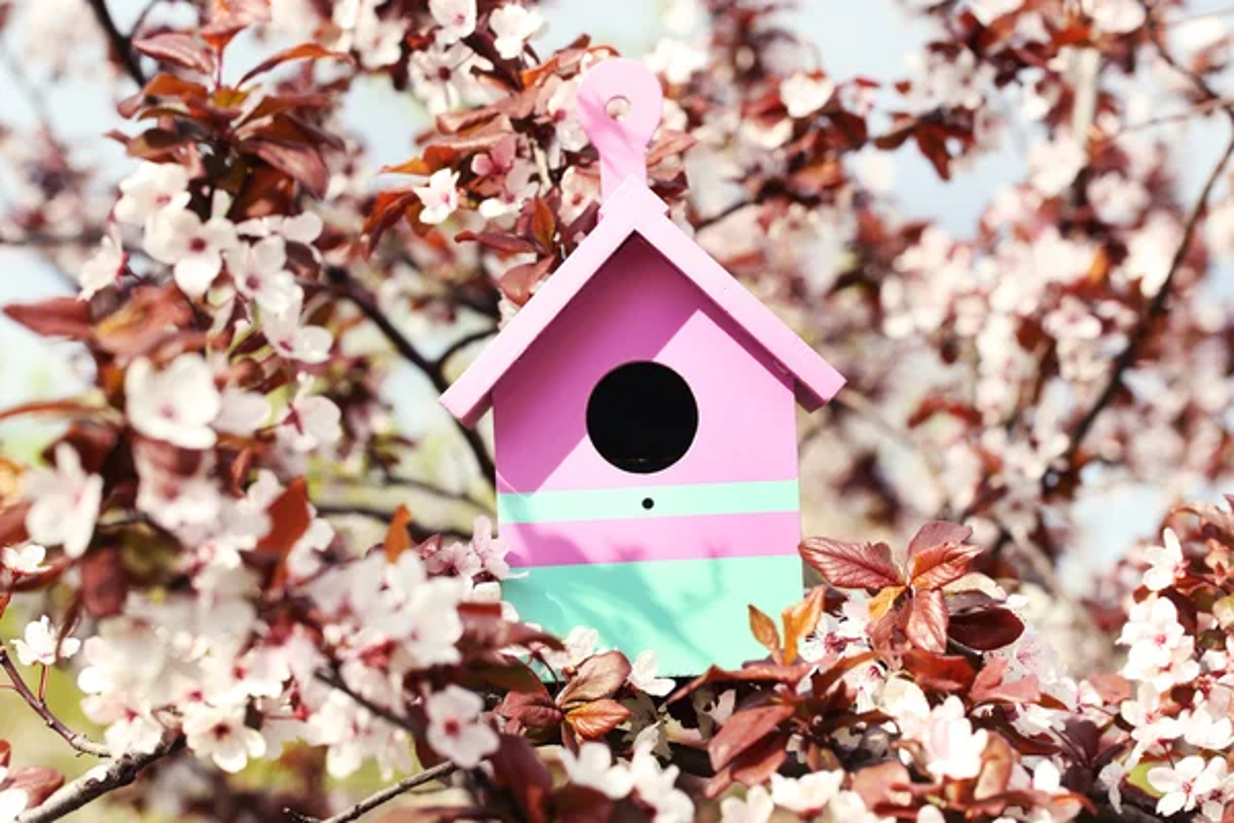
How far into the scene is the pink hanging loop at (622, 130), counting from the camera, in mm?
around 620 millimetres
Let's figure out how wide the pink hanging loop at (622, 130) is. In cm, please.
around 2.7 centimetres
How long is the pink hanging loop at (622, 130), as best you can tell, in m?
around 0.045 metres
